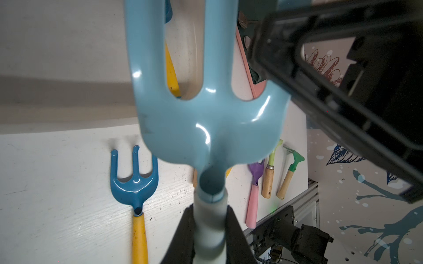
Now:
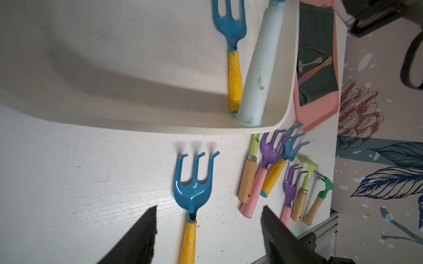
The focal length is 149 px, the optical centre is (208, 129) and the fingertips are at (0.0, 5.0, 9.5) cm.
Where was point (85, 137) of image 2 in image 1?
out of view
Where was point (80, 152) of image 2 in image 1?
out of view
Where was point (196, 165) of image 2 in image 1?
[136, 160]
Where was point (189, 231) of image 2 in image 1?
[135, 225]
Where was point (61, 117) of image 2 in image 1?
out of view
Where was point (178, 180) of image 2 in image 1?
[115, 177]
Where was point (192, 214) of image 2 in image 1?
[138, 208]
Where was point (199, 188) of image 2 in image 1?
[143, 181]
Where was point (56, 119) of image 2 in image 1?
out of view
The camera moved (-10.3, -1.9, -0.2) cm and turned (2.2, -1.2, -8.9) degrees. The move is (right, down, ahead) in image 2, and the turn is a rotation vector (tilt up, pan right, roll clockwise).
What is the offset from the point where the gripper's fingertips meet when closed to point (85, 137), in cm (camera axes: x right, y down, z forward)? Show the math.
Match in image 1: out of view, so can't triangulate
Depth ≈ 17.5 cm
Right of the camera ≈ -14.6 cm
Down from the camera ≈ 0.9 cm
From the fingertips = (right, down, depth) - fingertips = (-14.6, 0.9, 17.5) - (0.0, 5.0, 9.5) = (-14.6, -4.1, 8.0) cm
Would the fingertips close on that exact spot? no
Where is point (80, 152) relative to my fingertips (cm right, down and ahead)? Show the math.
Match in image 1: out of view, so can't triangulate
Depth ≈ 17.3 cm
Right of the camera ≈ -15.0 cm
Down from the camera ≈ 2.6 cm
From the fingertips = (right, down, depth) - fingertips = (-15.0, 2.6, 17.3) - (0.0, 5.0, 9.5) = (-15.0, -2.4, 7.8) cm
Would the fingertips close on that exact spot? no
